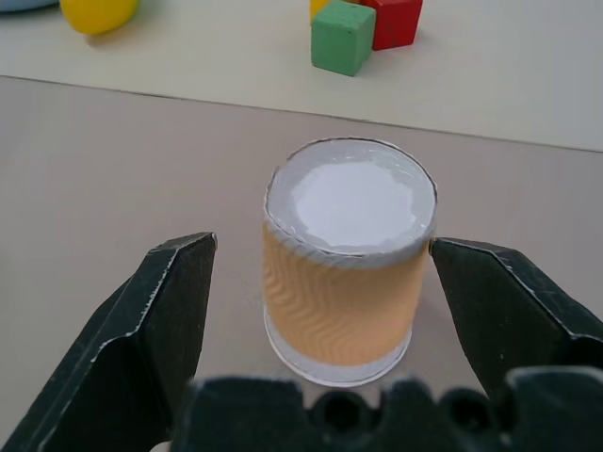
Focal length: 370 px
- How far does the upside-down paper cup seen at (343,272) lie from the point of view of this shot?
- I'd say 11.2 cm.
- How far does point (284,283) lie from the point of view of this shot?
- I'd say 12.6 cm.
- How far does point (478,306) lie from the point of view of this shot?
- I'd say 7.9 cm.
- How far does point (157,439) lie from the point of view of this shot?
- I'd say 6.6 cm.
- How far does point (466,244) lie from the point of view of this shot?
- I'd say 8.6 cm.
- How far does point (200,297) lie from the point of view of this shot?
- I'd say 8.6 cm.
